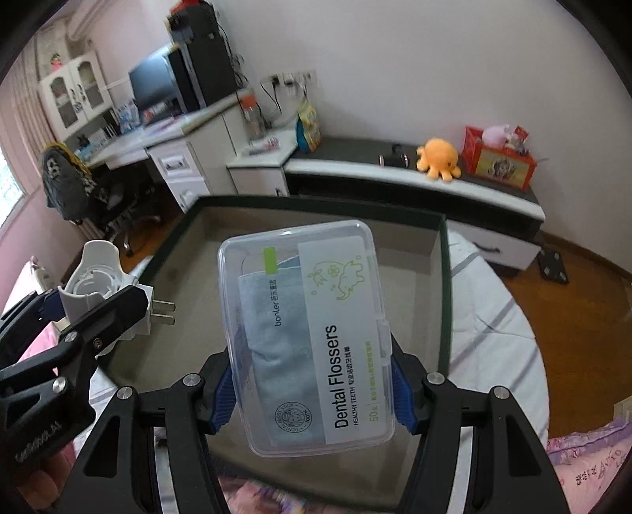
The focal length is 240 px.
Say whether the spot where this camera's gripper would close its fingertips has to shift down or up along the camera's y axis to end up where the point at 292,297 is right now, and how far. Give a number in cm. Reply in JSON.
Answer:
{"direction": "up", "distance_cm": 2.8}

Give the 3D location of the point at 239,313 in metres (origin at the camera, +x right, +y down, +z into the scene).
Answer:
(-0.026, 0.015, 0.082)

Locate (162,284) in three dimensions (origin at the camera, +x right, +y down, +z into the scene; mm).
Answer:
(-165, 15, 234)

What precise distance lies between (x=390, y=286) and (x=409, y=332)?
1.94 inches

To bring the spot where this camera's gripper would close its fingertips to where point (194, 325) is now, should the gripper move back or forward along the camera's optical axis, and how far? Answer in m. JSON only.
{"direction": "forward", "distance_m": 0.094}

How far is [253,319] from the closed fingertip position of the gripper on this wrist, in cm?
5.6

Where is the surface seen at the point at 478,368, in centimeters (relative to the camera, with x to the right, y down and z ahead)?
(14.1, 8.2, 15.8)

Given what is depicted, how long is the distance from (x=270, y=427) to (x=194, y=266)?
9.42 inches

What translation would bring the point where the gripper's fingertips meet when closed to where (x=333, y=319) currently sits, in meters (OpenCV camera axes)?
(0.006, -0.021, -0.051)

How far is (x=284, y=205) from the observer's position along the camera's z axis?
244 mm

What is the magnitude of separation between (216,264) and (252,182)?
930 mm

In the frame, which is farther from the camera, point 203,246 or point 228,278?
point 203,246

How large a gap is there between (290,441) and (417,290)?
0.180 meters

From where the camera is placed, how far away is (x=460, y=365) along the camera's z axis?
16.4 cm

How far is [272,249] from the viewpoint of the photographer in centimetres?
8.4

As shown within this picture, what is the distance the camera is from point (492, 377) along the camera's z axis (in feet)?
0.491

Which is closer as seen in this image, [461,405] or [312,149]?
[461,405]

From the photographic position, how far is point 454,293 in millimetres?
204

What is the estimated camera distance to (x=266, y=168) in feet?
3.229

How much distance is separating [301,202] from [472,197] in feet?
2.722

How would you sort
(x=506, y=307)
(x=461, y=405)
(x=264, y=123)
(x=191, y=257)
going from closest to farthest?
(x=461, y=405), (x=506, y=307), (x=191, y=257), (x=264, y=123)

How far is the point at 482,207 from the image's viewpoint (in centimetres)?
76.8

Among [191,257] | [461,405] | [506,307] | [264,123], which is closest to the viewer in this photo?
[461,405]

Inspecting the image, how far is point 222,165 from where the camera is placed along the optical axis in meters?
1.021

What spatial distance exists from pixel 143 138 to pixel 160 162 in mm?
186

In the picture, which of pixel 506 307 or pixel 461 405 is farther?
pixel 506 307

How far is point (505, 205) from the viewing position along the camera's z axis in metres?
0.699
